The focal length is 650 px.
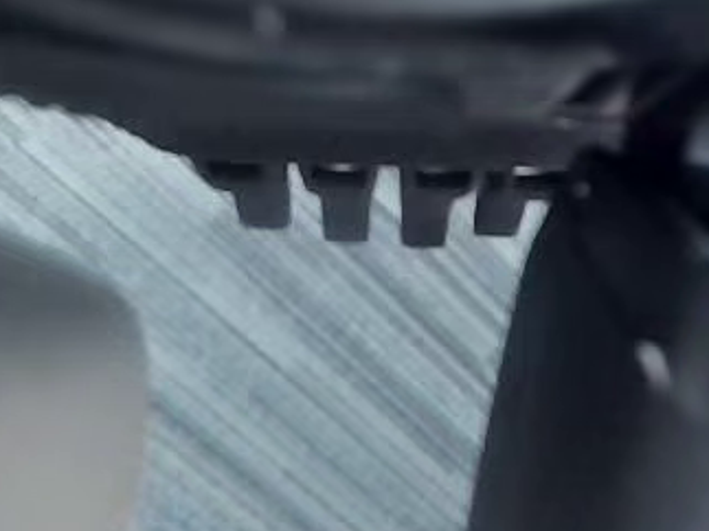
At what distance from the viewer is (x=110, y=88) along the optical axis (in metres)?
0.066

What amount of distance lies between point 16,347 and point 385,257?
1.895 feet

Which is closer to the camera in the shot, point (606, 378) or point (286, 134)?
point (606, 378)

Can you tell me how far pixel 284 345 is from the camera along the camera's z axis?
2.070 ft

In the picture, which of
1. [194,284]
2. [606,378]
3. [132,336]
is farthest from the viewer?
[194,284]

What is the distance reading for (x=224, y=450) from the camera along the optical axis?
60.3 centimetres

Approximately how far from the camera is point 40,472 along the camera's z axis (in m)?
0.111

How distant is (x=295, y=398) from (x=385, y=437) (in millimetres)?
104

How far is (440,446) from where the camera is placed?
0.684 meters

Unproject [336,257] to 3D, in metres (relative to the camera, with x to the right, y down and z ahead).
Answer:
(-0.017, -0.006, 0.658)

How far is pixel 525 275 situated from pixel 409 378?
0.626 m

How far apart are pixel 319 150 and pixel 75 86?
0.094ft

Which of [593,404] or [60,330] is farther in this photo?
[60,330]

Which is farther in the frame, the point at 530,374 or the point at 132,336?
the point at 132,336

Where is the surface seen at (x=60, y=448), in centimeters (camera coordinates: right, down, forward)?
(-4.9, 3.1, 11.5)

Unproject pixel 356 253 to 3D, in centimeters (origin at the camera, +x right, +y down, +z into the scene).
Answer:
(0.3, -1.0, 66.8)

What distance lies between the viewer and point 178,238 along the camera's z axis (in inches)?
23.71

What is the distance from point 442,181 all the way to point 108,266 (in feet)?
1.726

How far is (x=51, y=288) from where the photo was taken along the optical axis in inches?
4.76

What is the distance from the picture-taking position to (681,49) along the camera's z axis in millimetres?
52

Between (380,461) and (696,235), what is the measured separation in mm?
642

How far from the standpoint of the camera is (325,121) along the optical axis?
0.072 metres

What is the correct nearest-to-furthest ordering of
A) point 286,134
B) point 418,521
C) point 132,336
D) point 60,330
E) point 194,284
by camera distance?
point 286,134
point 60,330
point 132,336
point 194,284
point 418,521
